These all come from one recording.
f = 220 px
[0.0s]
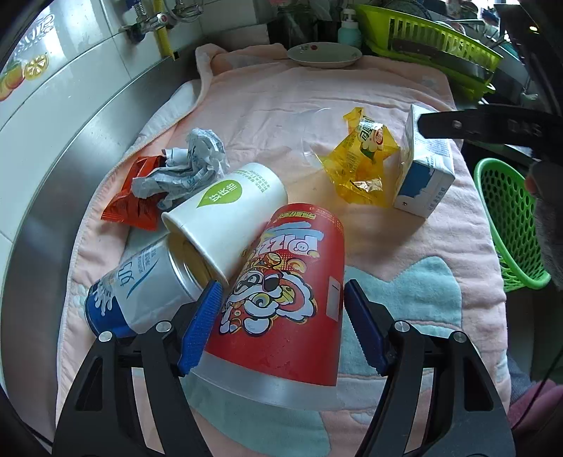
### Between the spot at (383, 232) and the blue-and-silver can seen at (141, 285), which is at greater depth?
spot at (383, 232)

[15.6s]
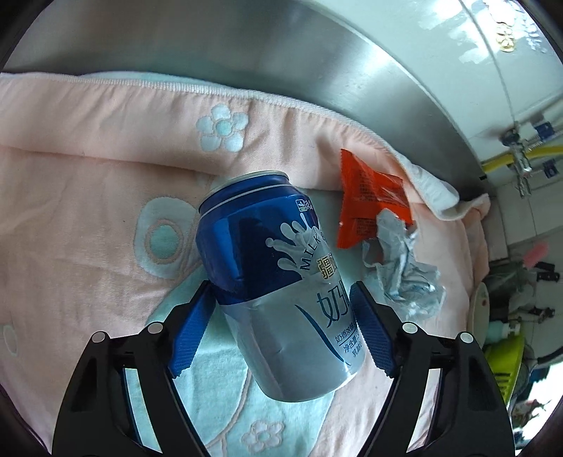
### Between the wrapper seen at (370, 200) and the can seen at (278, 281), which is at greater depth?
wrapper

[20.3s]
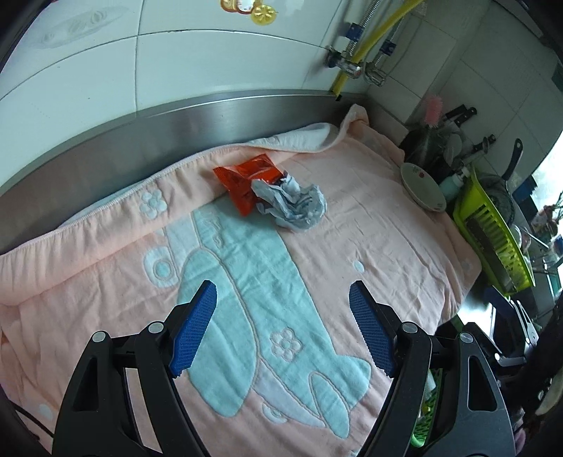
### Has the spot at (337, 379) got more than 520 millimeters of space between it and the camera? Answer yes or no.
no

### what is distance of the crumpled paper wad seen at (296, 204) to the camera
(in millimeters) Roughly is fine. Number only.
305

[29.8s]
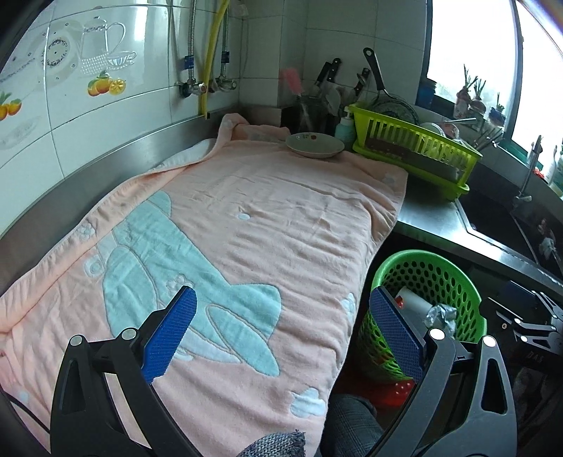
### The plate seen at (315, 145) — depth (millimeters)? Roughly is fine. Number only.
660

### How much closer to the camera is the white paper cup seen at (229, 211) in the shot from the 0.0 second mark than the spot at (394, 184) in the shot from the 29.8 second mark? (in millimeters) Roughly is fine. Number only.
362

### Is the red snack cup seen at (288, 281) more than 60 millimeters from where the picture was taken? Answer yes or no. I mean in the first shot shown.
yes

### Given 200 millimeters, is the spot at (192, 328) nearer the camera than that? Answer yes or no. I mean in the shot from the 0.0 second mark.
yes

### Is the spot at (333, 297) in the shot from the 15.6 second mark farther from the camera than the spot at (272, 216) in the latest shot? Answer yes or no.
no

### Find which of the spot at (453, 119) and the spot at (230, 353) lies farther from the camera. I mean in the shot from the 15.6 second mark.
spot at (453, 119)

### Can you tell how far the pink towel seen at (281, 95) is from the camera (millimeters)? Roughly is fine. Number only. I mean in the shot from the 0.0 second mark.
317

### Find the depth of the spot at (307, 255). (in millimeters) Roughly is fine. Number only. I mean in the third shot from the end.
93

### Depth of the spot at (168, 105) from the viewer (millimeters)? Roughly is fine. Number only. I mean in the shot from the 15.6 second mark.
124

